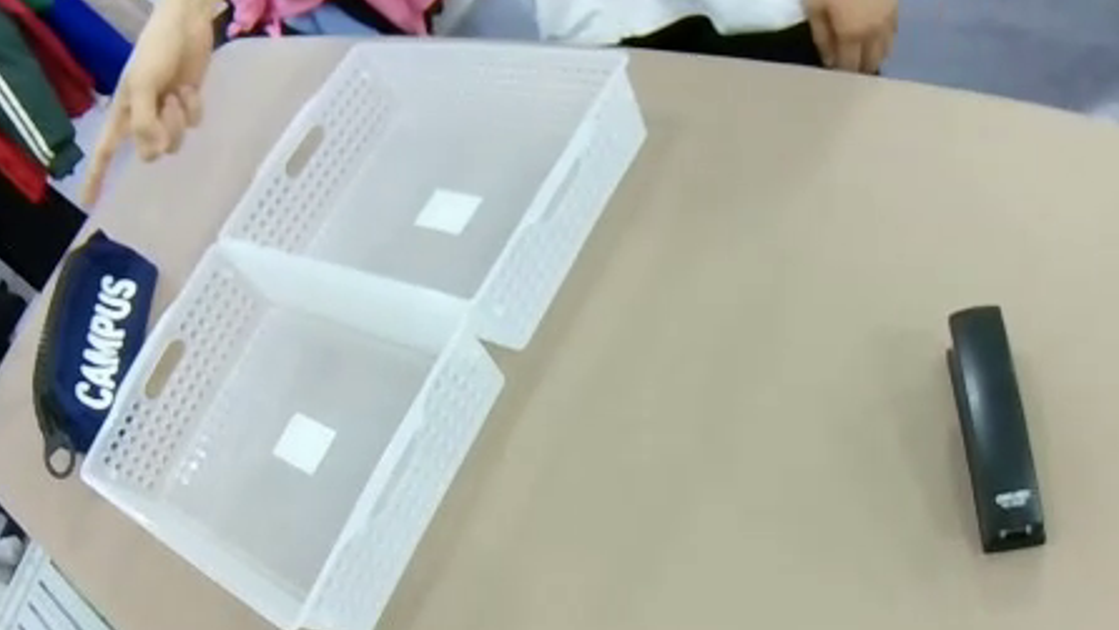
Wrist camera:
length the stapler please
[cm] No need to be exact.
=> About 12 cm
